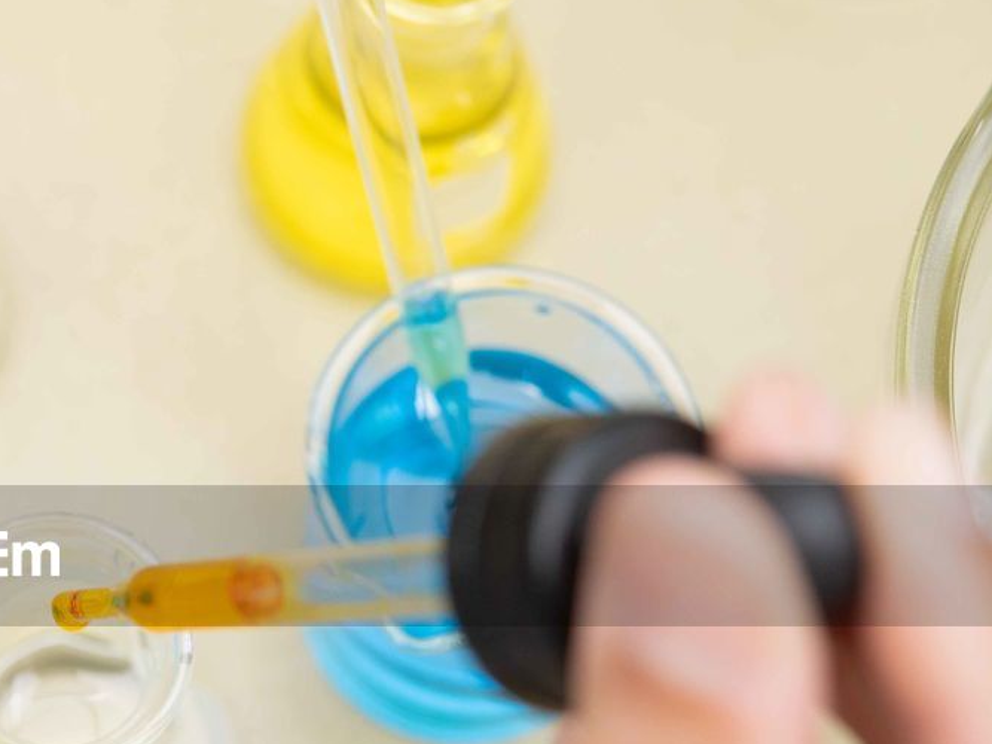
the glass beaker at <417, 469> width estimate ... 0.052 m.
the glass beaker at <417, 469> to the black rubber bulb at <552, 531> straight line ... 0.120 m.
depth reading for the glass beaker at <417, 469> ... 0.365 m.
